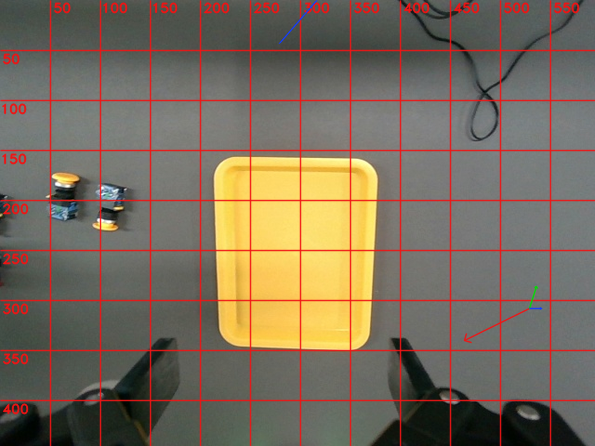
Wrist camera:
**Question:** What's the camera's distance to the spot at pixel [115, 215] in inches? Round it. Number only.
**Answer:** 25

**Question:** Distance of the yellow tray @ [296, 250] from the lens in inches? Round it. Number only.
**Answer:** 25

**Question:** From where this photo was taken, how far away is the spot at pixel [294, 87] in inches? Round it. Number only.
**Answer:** 23

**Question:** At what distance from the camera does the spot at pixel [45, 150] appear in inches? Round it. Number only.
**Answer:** 25

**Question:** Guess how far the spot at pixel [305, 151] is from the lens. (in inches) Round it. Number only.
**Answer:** 24

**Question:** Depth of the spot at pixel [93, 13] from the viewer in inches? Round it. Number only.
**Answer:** 23

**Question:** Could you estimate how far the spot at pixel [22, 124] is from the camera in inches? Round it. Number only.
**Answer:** 25

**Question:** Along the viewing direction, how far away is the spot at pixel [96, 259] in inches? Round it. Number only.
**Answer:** 26

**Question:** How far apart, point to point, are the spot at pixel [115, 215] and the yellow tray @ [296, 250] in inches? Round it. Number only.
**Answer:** 13

